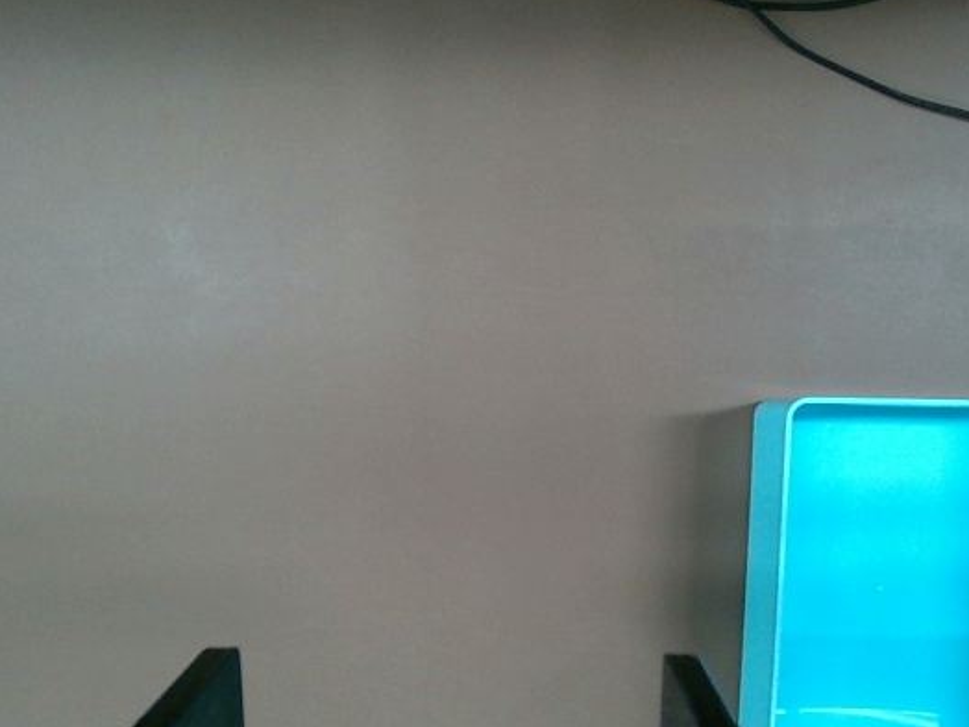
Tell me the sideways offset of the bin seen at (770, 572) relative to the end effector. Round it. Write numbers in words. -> Right: eight inches.
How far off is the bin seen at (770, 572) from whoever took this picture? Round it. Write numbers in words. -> Twenty inches.
